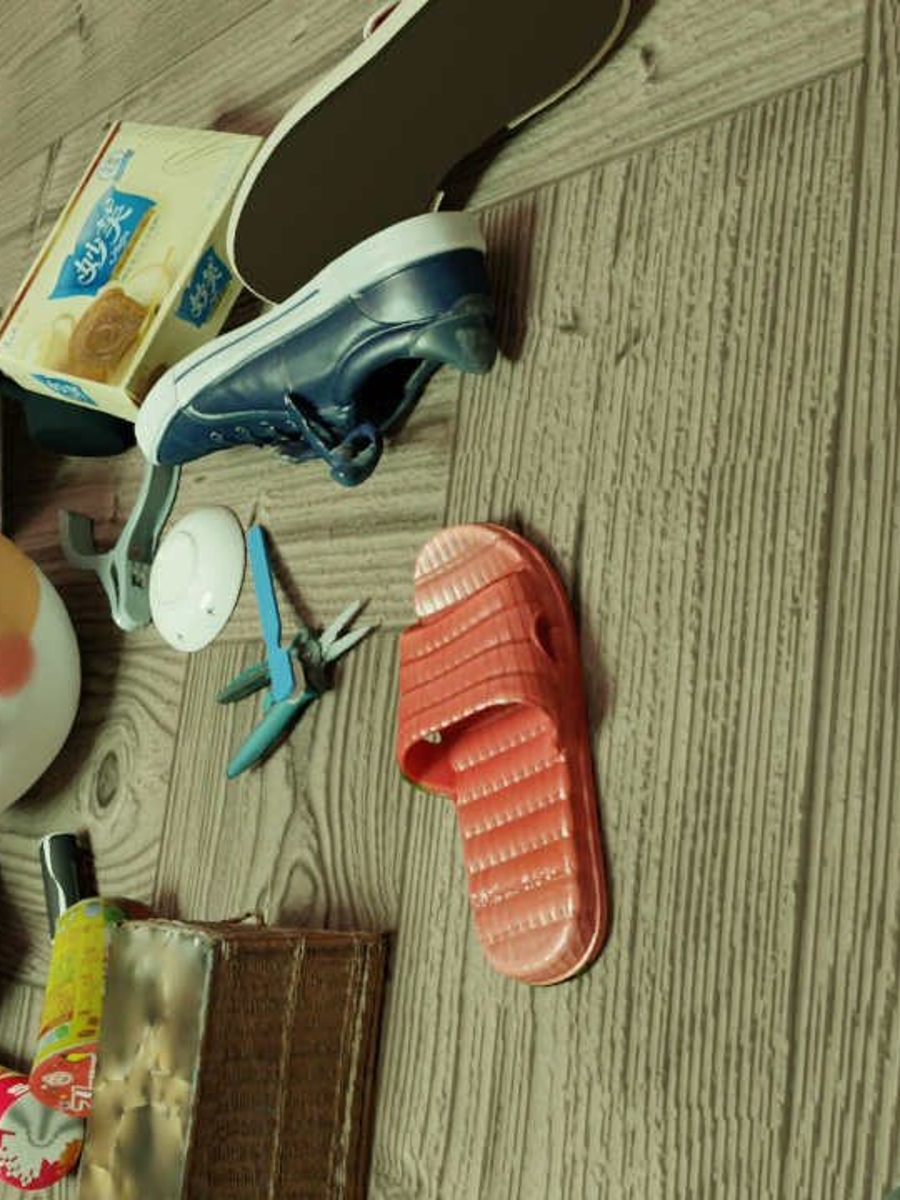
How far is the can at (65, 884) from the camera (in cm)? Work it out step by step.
Edge pixels: (43, 836), (55, 931)
True span across the line of sight ≈ 6.8 cm
Span in the image = √((55 - 43)² + (931 - 836)²) = 96 px
Focal length ≈ 1530 px
Distance = focal length · true span / span in the image = 1530 · 6.8 / 96 = 108.4 cm
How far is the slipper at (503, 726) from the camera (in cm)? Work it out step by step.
Edge pixels: (468, 524), (524, 983)
True span across the line of sight ≈ 23.1 cm
Span in the image = √((524 - 468)² + (983 - 524)²) = 462 px
Distance = focal length · true span / span in the image = 1530 · 23.1 / 462 = 76.5 cm
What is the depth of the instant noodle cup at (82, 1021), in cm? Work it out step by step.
Edge pixels: (108, 897), (46, 1105)
True span across the line of sight ≈ 13.7 cm
Span in the image = √((108 - 46)² + (1105 - 897)²) = 217 px
Distance = focal length · true span / span in the image = 1530 · 13.7 / 217 = 96.6 cm
